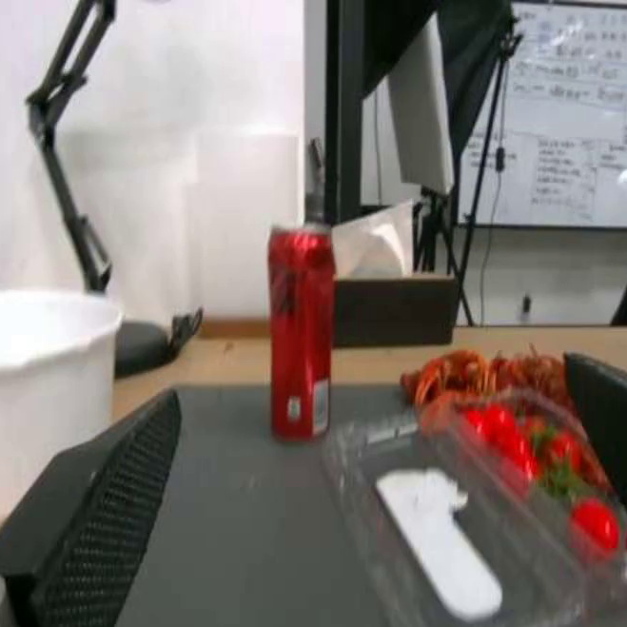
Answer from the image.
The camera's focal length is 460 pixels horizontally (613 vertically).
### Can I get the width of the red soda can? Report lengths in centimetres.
~5.3cm

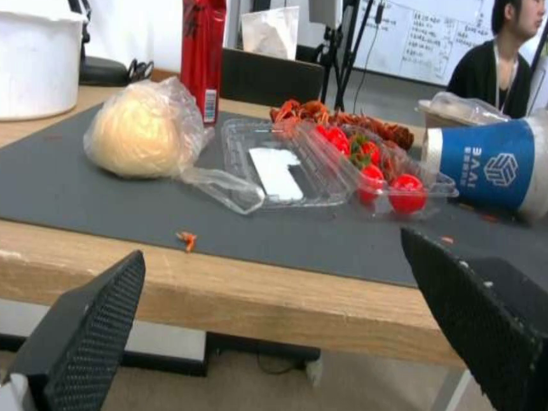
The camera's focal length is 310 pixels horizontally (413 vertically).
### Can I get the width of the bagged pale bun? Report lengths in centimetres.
~7.9cm

